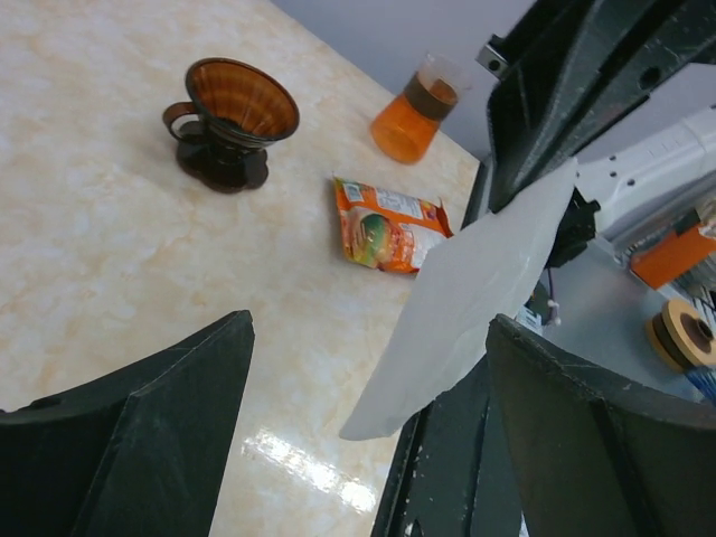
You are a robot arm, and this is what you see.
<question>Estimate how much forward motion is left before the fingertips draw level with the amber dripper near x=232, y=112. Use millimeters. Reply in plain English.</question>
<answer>Along where the gripper points, the separation between its tips and the amber dripper near x=232, y=112 is 323 millimeters.</answer>
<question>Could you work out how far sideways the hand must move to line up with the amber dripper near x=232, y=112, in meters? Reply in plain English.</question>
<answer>The lateral shift required before the jaws line up with the amber dripper near x=232, y=112 is 0.138 meters to the left.</answer>
